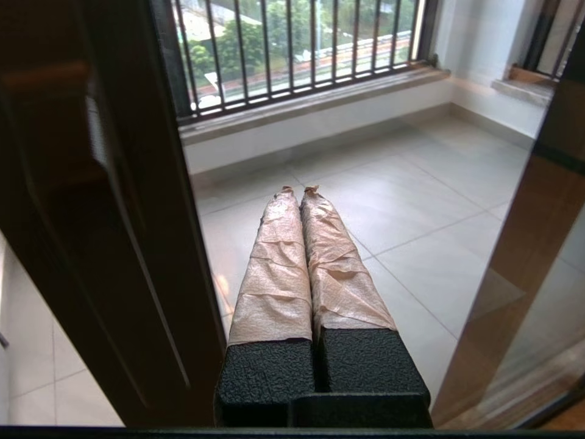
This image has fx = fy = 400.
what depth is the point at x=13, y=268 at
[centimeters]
150.8

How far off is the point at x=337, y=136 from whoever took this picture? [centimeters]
226.6

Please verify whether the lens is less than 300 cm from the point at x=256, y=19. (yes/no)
Yes

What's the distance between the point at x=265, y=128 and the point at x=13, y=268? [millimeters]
1289

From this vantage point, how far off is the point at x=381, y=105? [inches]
91.3

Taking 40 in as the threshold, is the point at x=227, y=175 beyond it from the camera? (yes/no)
Yes

